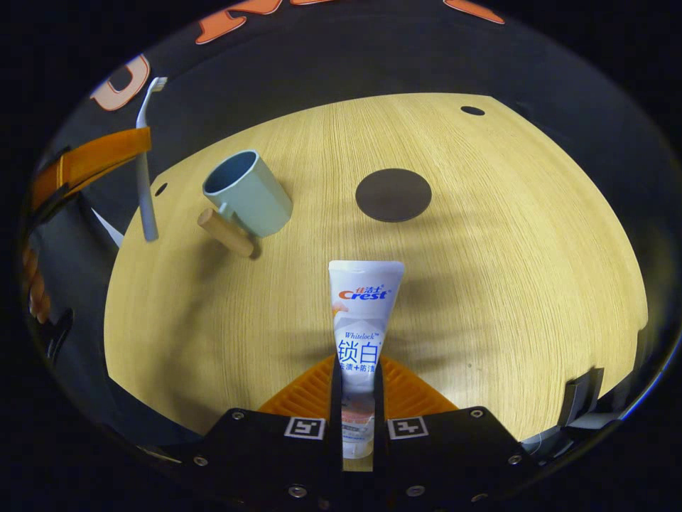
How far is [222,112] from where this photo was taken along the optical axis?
45.1cm

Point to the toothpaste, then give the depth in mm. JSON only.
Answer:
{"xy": [362, 335], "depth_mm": 119}

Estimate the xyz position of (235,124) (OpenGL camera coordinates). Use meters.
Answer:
(-0.301, 0.417, -0.491)

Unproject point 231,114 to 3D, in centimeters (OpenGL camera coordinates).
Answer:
(-30.9, 44.4, -46.4)

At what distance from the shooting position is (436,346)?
159mm

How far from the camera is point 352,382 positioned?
0.112 m

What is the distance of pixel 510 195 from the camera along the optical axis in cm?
20.3

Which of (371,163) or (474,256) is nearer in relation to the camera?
(474,256)

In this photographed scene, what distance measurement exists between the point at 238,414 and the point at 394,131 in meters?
0.402

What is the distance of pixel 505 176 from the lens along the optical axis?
217 millimetres

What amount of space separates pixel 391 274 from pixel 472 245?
0.413ft

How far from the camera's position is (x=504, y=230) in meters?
0.188

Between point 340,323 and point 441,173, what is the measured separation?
22.9 cm

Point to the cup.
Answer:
(246, 192)

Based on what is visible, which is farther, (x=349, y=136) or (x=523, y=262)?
(x=349, y=136)

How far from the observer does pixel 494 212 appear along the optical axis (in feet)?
0.656

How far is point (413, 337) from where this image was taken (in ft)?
0.549

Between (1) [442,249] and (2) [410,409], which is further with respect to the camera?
(1) [442,249]

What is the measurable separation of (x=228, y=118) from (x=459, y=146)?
1.939 feet
